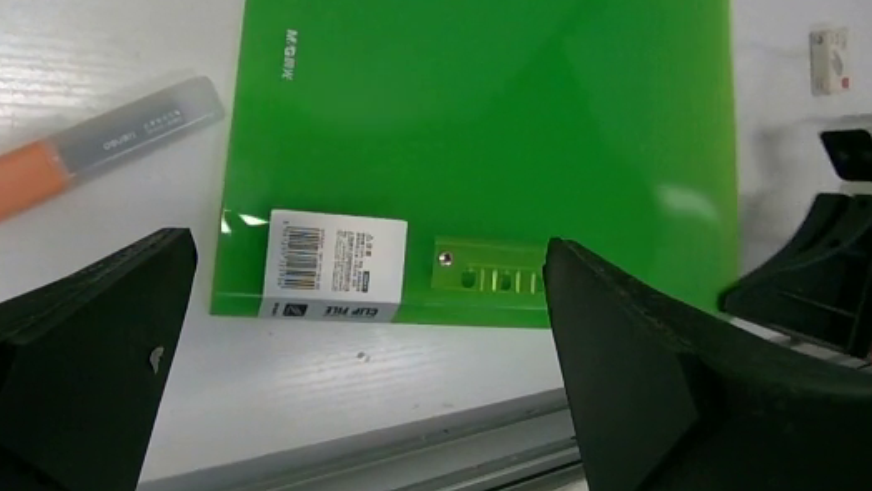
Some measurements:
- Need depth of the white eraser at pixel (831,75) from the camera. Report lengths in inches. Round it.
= 22
